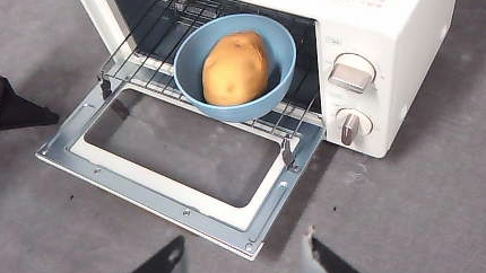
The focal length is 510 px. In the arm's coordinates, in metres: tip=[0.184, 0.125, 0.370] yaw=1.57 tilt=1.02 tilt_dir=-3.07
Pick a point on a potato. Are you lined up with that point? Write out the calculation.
Potato: pixel (236, 69)
Spot straight below the gripper: below the picture
Gap right in the picture ≈ -0.032 m
Gap up in the picture ≈ 0.286 m
Picture right, in the arm's axes = (cos(yaw), sin(yaw)) = (cos(1.57), sin(1.57)) = (0.001, 1.000)
Picture up, in the arm's axes = (-sin(yaw), cos(yaw)) = (-1.000, 0.001)
Move = gap right × picture right + gap up × picture up = -0.032 × (0.001, 1.000) + 0.286 × (-1.000, 0.001) = (-0.286, -0.032) m
Target = tip + move = (0.184, 0.125) + (-0.286, -0.032) = (-0.102, 0.093) m
Distance to move = √((-0.286)² + (-0.032)²) = 0.288 m
Lined up (within 0.02 m)? 0.288 ≥ 0.02, so no
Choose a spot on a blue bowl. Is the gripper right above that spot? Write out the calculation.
Blue bowl: pixel (194, 62)
Spot straight below the gripper: below the picture
Gap right in the picture ≈ -0.078 m
Gap up in the picture ≈ 0.321 m
Picture right, in the arm's axes = (cos(yaw), sin(yaw)) = (cos(1.57), sin(1.57)) = (0.001, 1.000)
Picture up, in the arm's axes = (-sin(yaw), cos(yaw)) = (-1.000, 0.001)
Move = gap right × picture right + gap up × picture up = -0.078 × (0.001, 1.000) + 0.321 × (-1.000, 0.001) = (-0.321, -0.078) m
Target = tip + move = (0.184, 0.125) + (-0.321, -0.078) = (-0.137, 0.047) m
Distance to move = √((-0.321)² + (-0.078)²) = 0.330 m
Lined up (within 0.02 m)? 0.330 ≥ 0.02, so no
